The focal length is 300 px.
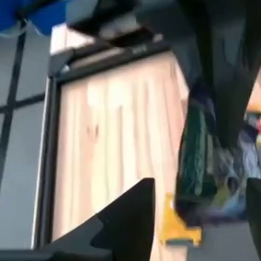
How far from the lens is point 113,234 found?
0.216ft

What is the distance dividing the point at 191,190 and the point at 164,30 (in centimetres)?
8.3

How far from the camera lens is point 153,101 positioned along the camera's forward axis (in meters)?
0.542

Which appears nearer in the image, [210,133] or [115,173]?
[210,133]

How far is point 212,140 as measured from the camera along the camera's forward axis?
136 millimetres

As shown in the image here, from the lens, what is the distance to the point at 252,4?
0.134 metres

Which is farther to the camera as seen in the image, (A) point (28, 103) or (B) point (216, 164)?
(A) point (28, 103)

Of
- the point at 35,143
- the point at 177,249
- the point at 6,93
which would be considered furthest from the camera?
the point at 6,93

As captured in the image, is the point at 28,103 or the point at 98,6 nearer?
the point at 98,6

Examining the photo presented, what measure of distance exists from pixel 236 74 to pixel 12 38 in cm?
261.3

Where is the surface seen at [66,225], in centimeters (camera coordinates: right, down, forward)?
(-10.3, 15.7, 50.4)

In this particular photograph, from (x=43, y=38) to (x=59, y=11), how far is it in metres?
0.256

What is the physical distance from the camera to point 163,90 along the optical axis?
54.3 cm

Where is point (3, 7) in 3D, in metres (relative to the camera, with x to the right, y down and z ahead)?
(-0.918, -0.898, 2.365)

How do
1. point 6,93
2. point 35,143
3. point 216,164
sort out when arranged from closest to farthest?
point 216,164, point 35,143, point 6,93

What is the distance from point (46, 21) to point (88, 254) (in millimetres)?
2360

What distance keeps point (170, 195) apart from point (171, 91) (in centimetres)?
19.2

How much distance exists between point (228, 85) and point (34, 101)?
2010mm

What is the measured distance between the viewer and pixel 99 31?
20.1 centimetres

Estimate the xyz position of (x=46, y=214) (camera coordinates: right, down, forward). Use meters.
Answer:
(-0.138, 0.141, 0.518)

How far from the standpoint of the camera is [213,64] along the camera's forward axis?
0.140 m

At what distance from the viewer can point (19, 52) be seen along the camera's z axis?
7.692 feet

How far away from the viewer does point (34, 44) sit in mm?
2320
